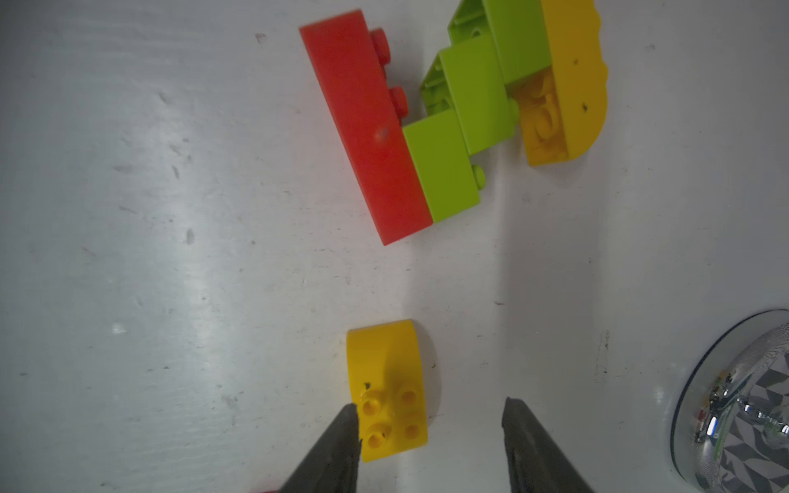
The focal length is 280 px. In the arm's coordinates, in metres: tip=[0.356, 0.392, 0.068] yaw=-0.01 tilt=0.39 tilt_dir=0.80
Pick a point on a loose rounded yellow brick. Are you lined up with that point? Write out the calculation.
Loose rounded yellow brick: at (387, 383)
Where the gripper would land: (399, 362)
Gap right in the image ≈ -0.006 m
Gap up in the image ≈ -0.008 m
Image right, in the arm's axes = (cos(yaw), sin(yaw)) = (cos(-0.01), sin(-0.01)) = (1.000, -0.010)
Image up, in the arm's axes = (-sin(yaw), cos(yaw)) = (0.010, 1.000)
Move = gap right × image right + gap up × image up = -0.006 × (1.000, -0.010) + (-0.008) × (0.010, 1.000) = (-0.006, -0.008) m
Target = tip + move = (0.356, 0.392) + (-0.006, -0.008) = (0.350, 0.384) m
Distance to move = √((-0.006)² + (-0.008)²) = 0.010 m
Lined up (within 0.02 m)? 0.010 < 0.02, so yes
